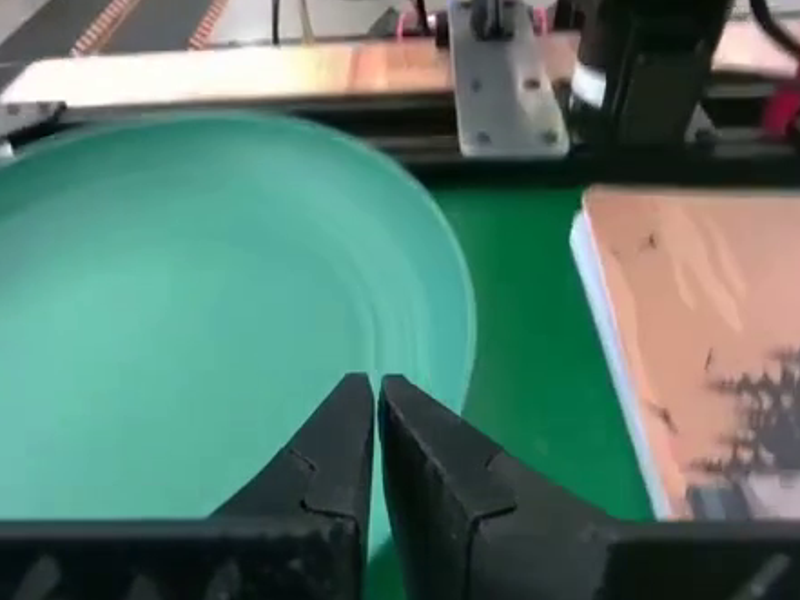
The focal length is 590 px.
**Question:** Find: distance between gripper tips and the book @ (741, 280). Report lengths in m. A rough figure will do.
**Answer:** 0.18 m

